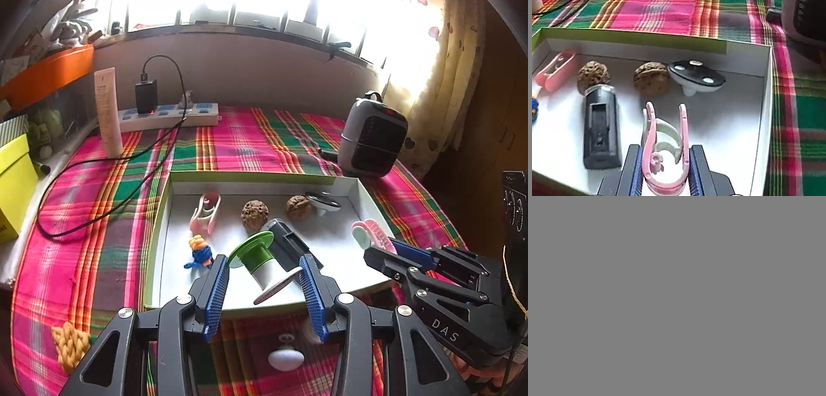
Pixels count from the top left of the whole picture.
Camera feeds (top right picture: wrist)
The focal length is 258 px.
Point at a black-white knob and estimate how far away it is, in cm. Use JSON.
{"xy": [696, 73], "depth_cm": 20.3}
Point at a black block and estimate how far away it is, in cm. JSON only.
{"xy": [601, 134], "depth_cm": 17.3}
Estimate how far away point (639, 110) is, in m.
0.210
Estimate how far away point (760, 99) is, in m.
0.201
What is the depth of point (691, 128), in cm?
19.2
